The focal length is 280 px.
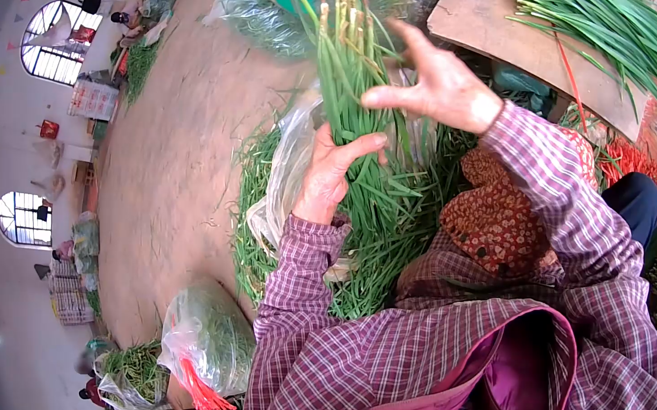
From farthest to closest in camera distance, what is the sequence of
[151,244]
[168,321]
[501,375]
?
1. [151,244]
2. [168,321]
3. [501,375]

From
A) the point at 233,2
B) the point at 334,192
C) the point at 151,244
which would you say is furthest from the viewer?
the point at 151,244

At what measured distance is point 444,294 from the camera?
0.379 m

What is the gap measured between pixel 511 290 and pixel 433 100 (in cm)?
29.8

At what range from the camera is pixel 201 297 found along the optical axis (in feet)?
3.217

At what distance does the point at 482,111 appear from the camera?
7.70 inches

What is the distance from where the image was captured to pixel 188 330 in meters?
0.793

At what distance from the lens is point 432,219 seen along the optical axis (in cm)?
66.0

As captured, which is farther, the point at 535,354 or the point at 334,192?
the point at 334,192

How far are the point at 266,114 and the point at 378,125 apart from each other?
3.246ft

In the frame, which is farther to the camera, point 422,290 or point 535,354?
point 422,290

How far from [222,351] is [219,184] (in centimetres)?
80.3

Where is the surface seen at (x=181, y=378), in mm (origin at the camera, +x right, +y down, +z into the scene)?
(-619, 704, 854)

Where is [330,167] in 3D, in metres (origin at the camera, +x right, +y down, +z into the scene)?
(0.002, -0.041, 0.302)

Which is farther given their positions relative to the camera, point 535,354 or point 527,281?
point 527,281

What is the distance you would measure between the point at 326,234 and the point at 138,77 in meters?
3.802

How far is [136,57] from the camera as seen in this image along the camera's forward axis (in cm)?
272.7

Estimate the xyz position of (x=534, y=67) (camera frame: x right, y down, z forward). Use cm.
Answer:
(32.1, -22.0, 30.8)

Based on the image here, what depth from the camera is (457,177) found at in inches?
25.23

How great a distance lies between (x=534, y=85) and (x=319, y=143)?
0.454 metres

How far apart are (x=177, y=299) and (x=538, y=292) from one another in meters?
1.206

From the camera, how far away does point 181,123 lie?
1.677 m

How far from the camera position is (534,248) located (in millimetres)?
301
